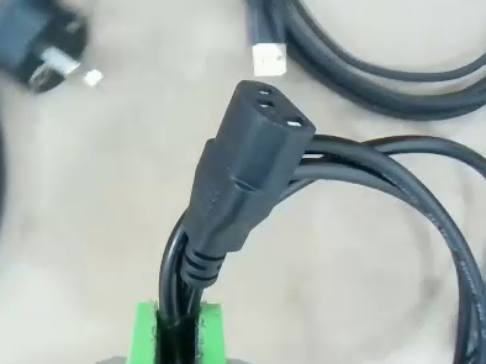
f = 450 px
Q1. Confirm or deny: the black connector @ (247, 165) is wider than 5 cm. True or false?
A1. false

